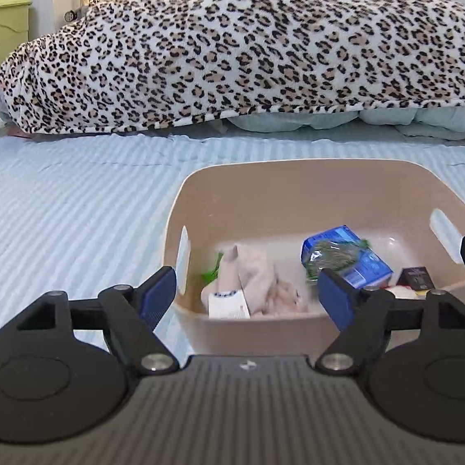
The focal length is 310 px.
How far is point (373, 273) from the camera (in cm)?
30.3
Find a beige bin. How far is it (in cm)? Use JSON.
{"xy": [330, 186], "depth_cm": 36.0}
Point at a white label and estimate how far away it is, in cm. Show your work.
Location: (229, 303)
Opposite edges: (208, 309), (247, 303)
Size in pixels = sqrt((247 - 208)^2 + (309 - 303)^2) = 39 px
Physical size: about 3.4 cm
Distance = focal length * physical size / size in pixels = 310 * 3.4 / 39 = 27.0 cm
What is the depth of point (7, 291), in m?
0.293
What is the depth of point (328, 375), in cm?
5.6
